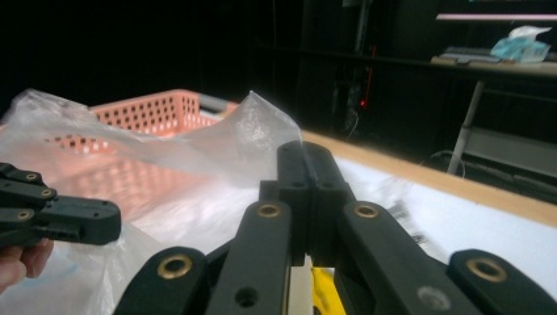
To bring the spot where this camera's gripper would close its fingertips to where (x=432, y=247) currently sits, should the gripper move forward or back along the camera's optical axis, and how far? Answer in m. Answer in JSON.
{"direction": "forward", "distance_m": 0.174}

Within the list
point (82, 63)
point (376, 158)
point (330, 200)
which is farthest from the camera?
point (82, 63)

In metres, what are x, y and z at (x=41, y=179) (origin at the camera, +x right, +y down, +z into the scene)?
(-0.162, 0.015, 0.194)

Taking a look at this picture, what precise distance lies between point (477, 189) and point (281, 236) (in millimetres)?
463

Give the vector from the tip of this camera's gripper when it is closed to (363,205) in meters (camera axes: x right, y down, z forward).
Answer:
(0.013, 0.006, -0.039)

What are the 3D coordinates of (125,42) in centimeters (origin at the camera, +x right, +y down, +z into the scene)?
(-55.4, -41.7, 103.1)

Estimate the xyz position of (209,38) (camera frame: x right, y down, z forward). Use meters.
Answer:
(-0.318, -0.552, 1.324)

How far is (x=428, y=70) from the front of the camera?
37.85 inches

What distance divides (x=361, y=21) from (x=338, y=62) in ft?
2.910

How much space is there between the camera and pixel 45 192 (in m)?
0.182

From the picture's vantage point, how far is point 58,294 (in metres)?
0.248

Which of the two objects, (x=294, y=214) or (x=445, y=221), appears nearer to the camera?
(x=294, y=214)

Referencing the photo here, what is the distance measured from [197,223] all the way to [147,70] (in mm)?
996

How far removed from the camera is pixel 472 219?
1.106 ft

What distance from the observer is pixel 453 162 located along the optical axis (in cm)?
152.1

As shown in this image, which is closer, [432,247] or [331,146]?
[432,247]

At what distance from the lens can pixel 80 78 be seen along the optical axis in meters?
0.939

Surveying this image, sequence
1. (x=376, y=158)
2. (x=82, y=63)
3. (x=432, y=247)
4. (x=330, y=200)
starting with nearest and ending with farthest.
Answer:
1. (x=330, y=200)
2. (x=432, y=247)
3. (x=376, y=158)
4. (x=82, y=63)

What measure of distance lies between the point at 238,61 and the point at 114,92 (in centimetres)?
61.9

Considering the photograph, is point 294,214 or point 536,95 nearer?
point 294,214

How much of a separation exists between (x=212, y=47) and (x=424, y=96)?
1178 millimetres

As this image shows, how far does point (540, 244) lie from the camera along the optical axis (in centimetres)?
29.9

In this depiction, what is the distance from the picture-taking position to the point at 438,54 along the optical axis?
1.650 meters

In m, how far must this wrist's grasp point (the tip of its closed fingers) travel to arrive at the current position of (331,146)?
0.448

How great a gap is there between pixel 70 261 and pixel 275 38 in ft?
4.670

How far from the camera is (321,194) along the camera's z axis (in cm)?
7.7

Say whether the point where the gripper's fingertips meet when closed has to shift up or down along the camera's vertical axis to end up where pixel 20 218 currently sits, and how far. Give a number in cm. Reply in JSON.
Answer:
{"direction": "down", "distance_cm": 2.8}
